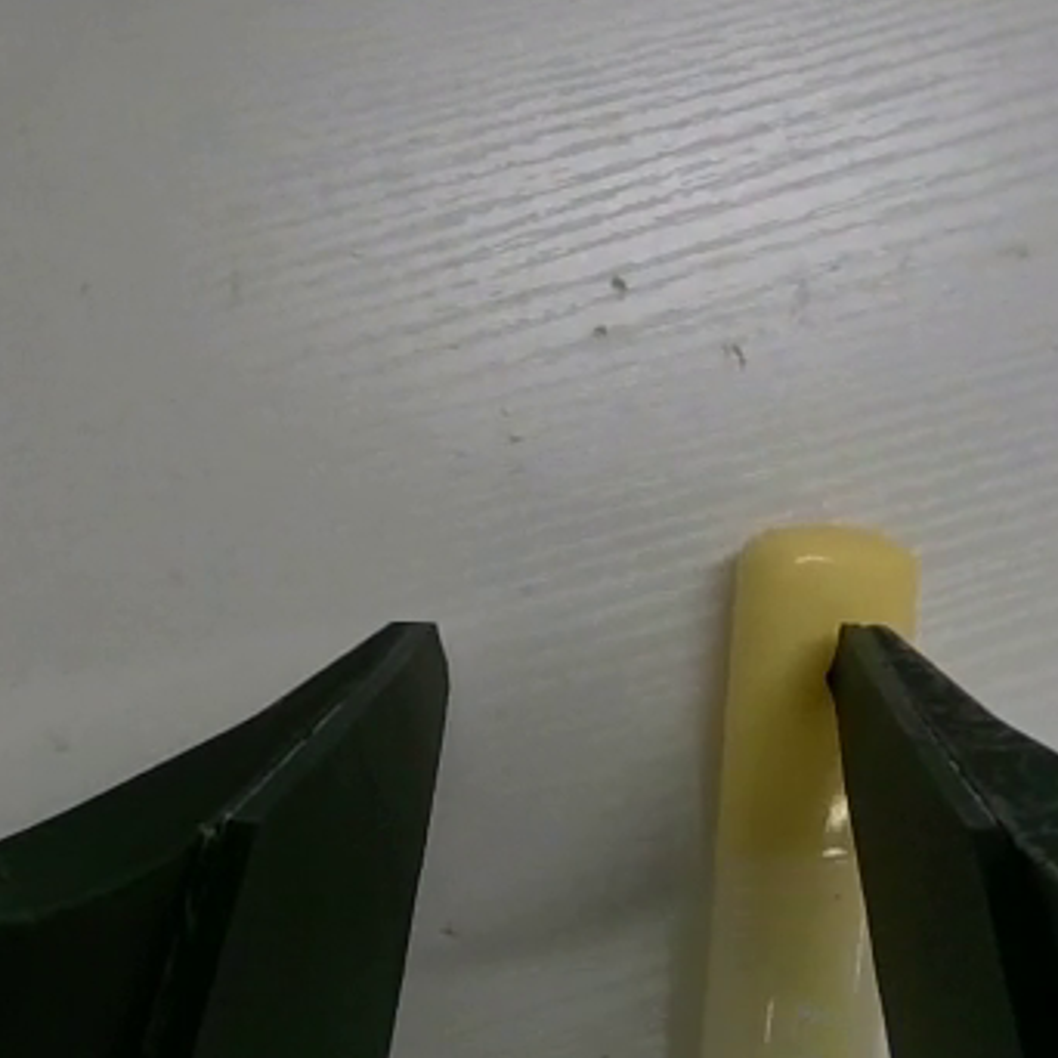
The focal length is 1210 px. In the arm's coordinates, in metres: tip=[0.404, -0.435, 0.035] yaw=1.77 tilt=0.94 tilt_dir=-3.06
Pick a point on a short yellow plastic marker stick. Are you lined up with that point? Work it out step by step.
Short yellow plastic marker stick: pixel (787, 1006)
Where the gripper would land if it went straight down: (624, 640)
Gap right in the image ≈ 0.022 m
Gap up in the image ≈ -0.049 m
Image right, in the arm's axes = (cos(yaw), sin(yaw)) = (cos(1.77), sin(1.77)) = (-0.198, 0.980)
Image up, in the arm's axes = (-sin(yaw), cos(yaw)) = (-0.980, -0.198)
Move = gap right × image right + gap up × image up = 0.022 × (-0.198, 0.980) + (-0.049) × (-0.980, -0.198) = (0.044, 0.031) m
New position = tip + move = (0.404, -0.435) + (0.044, 0.031) = (0.448, -0.404) m
Distance to move = √(0.044² + 0.031²) = 0.054 m
Lined up (within 0.02 m)? 0.054 ≥ 0.02, so no
